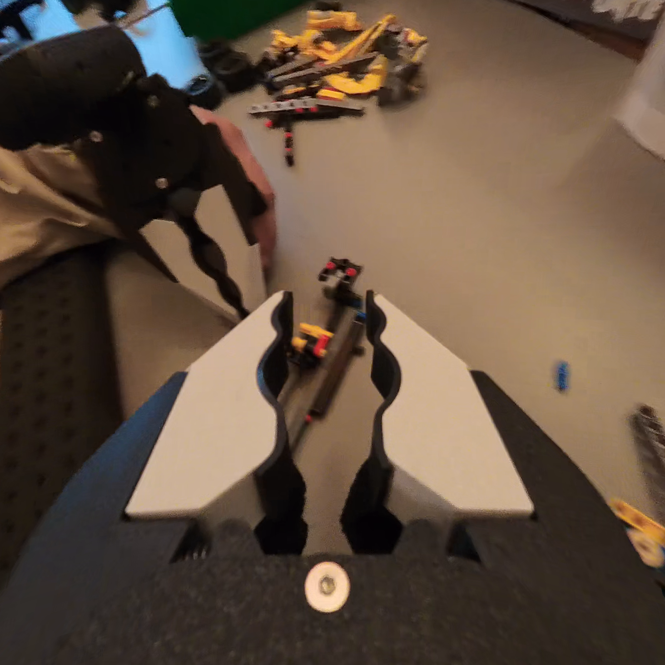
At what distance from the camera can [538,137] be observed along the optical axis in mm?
298

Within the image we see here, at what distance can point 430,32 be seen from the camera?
0.402m

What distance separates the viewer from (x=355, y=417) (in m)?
0.232

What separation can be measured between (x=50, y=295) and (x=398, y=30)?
1.399ft

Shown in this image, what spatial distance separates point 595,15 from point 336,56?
0.808ft

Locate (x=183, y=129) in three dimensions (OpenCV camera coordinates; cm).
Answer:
(-8.5, -11.6, 21.1)

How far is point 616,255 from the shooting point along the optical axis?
0.777ft

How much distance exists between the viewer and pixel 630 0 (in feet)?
0.986

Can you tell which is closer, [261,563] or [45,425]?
[261,563]

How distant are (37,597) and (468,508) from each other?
0.219 feet

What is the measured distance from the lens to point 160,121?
0.209m

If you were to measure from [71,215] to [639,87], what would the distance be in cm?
46.1

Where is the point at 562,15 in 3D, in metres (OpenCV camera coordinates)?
(0.220, -0.303, 0.351)

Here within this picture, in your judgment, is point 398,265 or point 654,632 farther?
point 398,265

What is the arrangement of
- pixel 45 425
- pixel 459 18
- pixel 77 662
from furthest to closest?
1. pixel 459 18
2. pixel 45 425
3. pixel 77 662

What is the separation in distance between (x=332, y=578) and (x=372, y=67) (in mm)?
450

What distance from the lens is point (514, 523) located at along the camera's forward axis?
6.1 cm

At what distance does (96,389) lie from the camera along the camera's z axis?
27.4cm

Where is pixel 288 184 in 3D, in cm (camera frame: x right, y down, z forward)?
(-4.2, -14.1, 34.9)

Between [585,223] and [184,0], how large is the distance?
0.527m

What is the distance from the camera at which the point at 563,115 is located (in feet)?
0.989

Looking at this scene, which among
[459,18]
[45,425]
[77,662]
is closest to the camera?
[77,662]
